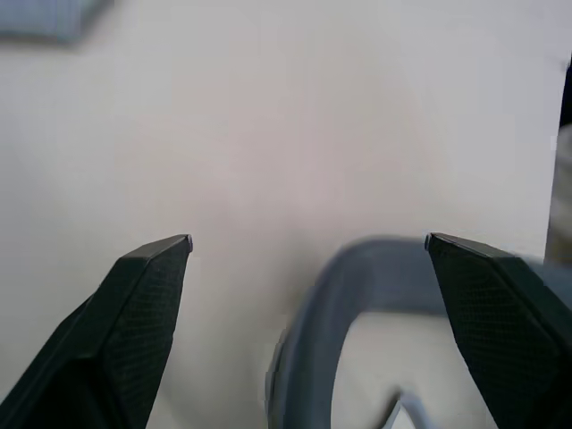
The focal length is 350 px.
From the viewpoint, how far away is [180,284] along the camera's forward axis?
0.093 metres

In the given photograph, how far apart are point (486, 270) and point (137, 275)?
7.0 centimetres

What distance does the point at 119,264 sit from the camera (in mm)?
71

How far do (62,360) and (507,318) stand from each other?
0.257 feet

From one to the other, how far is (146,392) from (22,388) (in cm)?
2.2

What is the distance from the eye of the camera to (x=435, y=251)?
0.323 feet

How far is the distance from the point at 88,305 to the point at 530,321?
77mm

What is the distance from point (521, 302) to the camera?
0.062 metres

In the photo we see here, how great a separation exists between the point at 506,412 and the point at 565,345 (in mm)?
21

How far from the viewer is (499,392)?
6.8 cm

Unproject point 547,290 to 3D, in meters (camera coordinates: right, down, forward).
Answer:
(0.049, 0.014, 0.064)

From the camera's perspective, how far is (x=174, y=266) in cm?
8.8

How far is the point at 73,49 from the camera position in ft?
0.558

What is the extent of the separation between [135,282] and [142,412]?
25 millimetres

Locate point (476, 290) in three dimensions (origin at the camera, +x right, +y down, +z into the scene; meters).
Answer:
(0.042, 0.017, 0.076)

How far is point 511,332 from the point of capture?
0.065 meters

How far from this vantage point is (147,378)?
70 mm

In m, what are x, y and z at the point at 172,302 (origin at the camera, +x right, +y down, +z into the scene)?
(-0.027, 0.022, 0.086)

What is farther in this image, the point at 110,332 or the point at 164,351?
the point at 164,351
